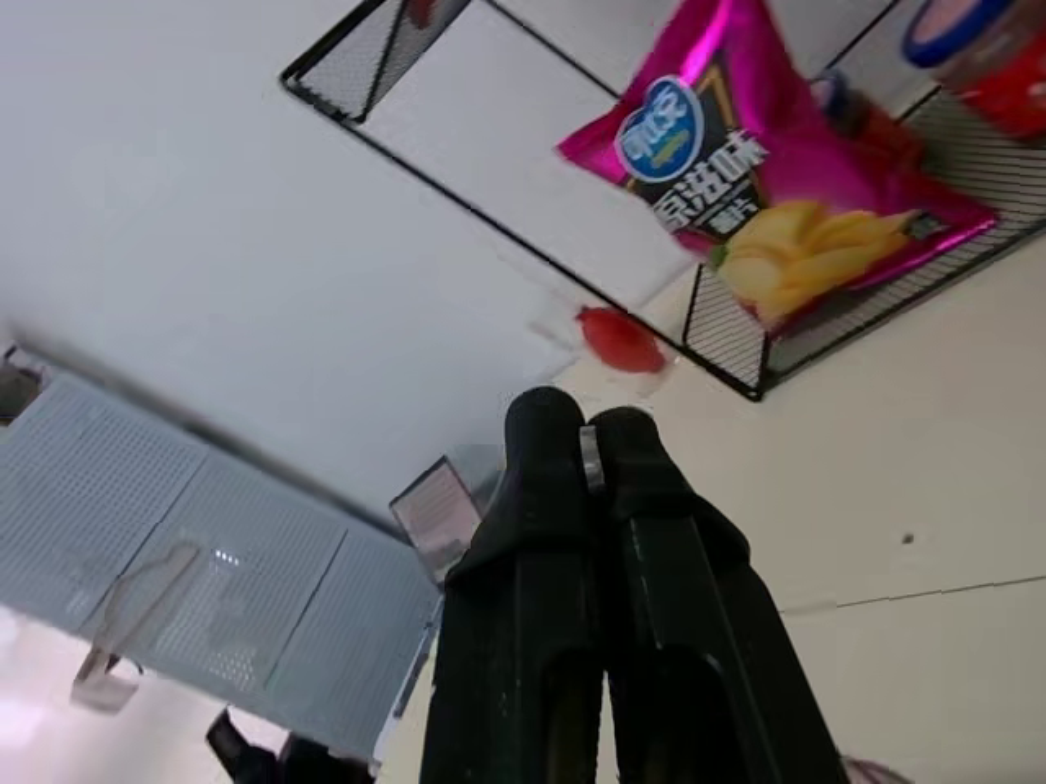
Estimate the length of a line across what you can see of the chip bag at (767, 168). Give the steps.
Physical size ≈ 17.6 cm
Edges: (645, 62), (891, 275)
Size in the image = √((891 - 645)² + (275 - 62)²) = 325 px
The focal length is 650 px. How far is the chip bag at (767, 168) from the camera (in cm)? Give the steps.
Distance from the camera = focal length × physical size / size in the image = 650 × 17.6 / 325 = 35.2 cm
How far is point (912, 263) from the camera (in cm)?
33.7
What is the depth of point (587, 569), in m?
0.065
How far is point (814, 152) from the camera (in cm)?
31.4
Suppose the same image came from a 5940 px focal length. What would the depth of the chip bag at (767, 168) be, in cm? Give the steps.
Distance from the camera = focal length × physical size / size in the image = 5940 × 17.6 / 325 = 321.7 cm
